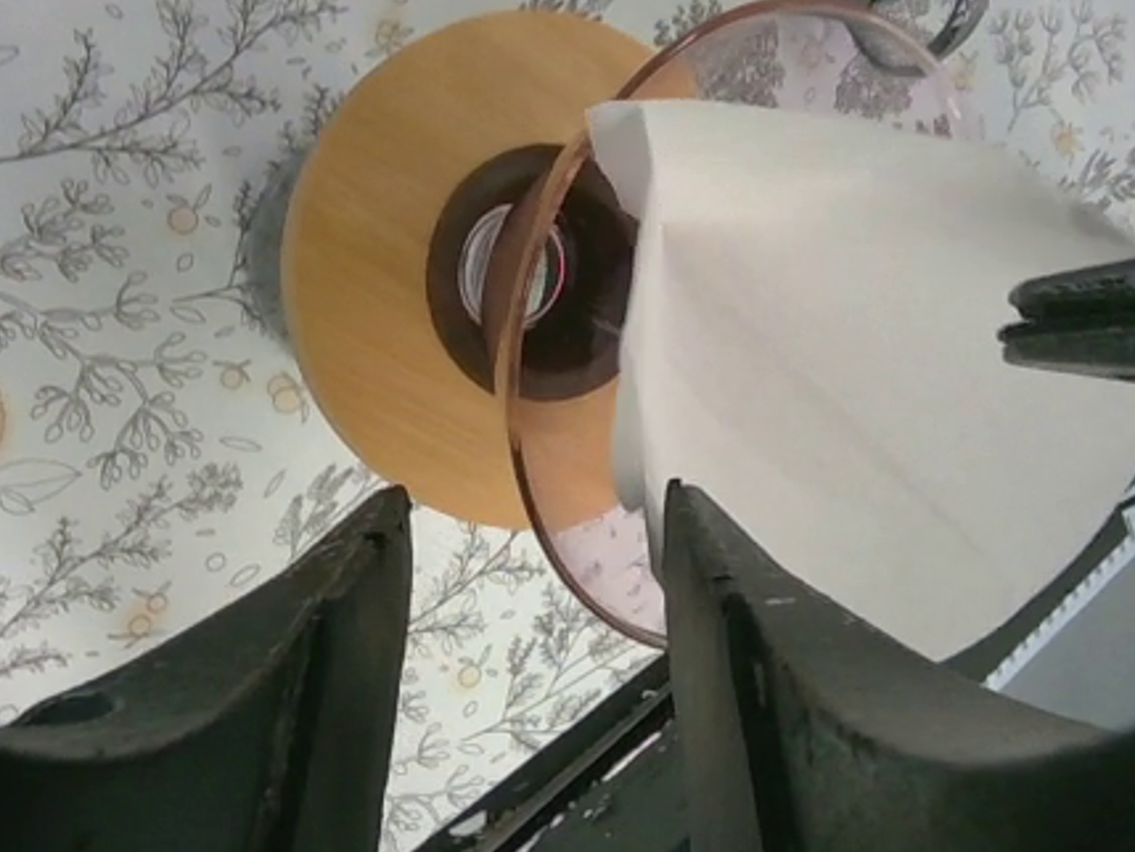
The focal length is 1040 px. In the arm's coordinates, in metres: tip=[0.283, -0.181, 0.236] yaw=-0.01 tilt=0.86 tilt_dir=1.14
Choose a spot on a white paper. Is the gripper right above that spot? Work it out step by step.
White paper: at (816, 374)
Going straight down, the gripper lands at: (367, 431)
Offset right in the image: about 0.054 m
Offset up in the image: about 0.017 m
Image right, in the arm's axes = (cos(yaw), sin(yaw)) = (cos(-0.01), sin(-0.01)) = (1.000, -0.010)
Image up, in the arm's axes = (-sin(yaw), cos(yaw)) = (0.010, 1.000)
Move = offset right * image right + offset up * image up = 0.054 * (1.000, -0.010) + 0.017 * (0.010, 1.000) = (0.054, 0.016) m
Goal = tip + move = (0.283, -0.181) + (0.054, 0.016) = (0.337, -0.165) m
Distance to move = sqrt(0.054^2 + 0.016^2) = 0.056 m
Lined up (within 0.02 m)? 0.056 >= 0.02, so no
